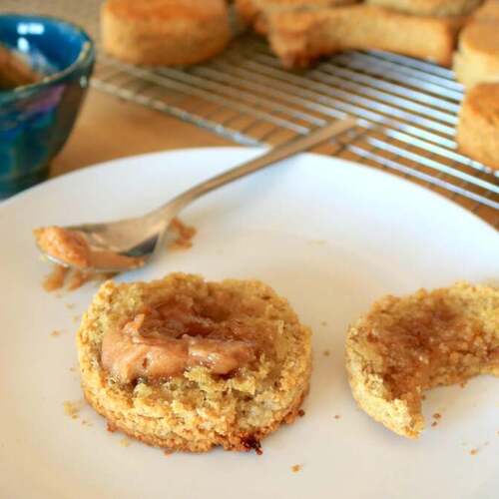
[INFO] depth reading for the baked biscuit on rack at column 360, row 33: 487 mm.
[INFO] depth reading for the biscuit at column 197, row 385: 295 mm.
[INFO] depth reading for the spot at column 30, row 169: 395 mm.
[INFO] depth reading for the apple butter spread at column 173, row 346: 296 mm.
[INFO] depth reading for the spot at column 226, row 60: 497 mm.
